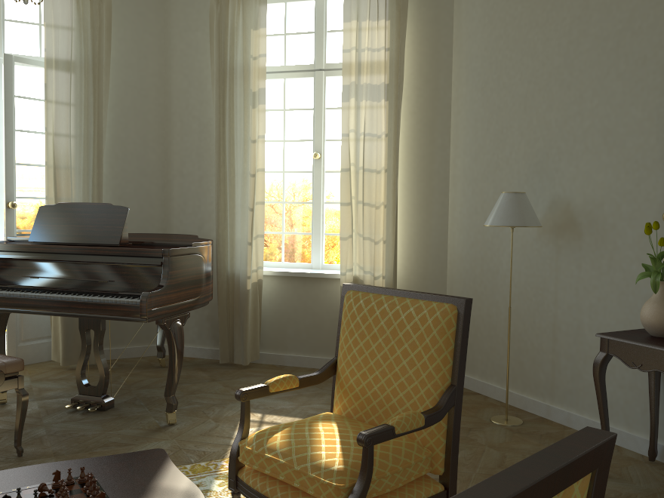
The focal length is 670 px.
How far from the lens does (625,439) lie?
4.04 m

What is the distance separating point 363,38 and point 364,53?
123mm

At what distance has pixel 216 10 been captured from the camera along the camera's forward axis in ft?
19.4

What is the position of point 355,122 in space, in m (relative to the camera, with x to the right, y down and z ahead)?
(0.20, -1.07, 5.67)

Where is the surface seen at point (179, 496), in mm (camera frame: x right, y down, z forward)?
(-484, 787, 2134)

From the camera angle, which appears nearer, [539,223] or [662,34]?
[662,34]

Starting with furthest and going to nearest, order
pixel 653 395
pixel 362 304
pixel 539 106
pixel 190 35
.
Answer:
pixel 190 35 > pixel 539 106 > pixel 653 395 > pixel 362 304

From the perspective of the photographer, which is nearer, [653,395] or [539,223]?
[653,395]

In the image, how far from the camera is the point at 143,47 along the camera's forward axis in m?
6.20

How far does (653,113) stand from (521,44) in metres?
1.26

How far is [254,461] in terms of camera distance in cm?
248

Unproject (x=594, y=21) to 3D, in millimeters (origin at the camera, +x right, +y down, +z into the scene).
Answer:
(1667, -1442, 4234)

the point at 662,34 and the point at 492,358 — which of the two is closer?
the point at 662,34

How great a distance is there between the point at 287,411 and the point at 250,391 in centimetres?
212

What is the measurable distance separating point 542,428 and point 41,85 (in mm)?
5012

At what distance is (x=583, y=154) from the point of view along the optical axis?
4.33 meters

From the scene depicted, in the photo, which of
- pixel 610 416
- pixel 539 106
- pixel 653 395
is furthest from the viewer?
pixel 539 106

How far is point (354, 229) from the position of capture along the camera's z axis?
5760 millimetres

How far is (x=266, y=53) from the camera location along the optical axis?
633cm

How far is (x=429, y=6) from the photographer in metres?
5.54

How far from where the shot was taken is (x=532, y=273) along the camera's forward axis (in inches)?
187

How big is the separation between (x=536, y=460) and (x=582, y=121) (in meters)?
3.87

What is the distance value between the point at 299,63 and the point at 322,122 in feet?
1.99
